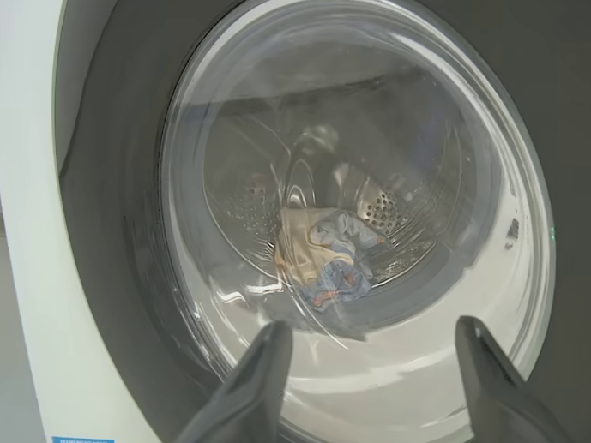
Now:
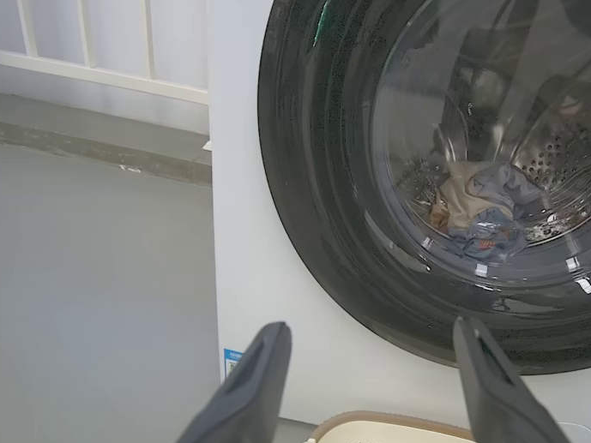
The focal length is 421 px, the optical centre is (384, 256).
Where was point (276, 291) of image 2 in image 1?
[106, 368]
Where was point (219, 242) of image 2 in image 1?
[28, 323]
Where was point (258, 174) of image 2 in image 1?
[66, 247]
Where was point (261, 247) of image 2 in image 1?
[80, 323]
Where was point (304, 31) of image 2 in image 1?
[97, 102]
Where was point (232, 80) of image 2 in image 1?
[21, 150]
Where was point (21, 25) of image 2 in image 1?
out of view
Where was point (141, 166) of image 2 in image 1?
out of view
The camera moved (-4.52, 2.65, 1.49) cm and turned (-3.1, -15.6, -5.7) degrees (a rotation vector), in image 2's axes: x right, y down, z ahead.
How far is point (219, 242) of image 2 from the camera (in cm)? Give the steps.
Same point in image 1: (28, 323)
Lens distortion: too large to triangulate
Depth: about 43.9 cm
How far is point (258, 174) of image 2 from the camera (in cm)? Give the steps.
Same point in image 1: (66, 247)
Lens distortion: too large to triangulate
Depth: about 39.3 cm
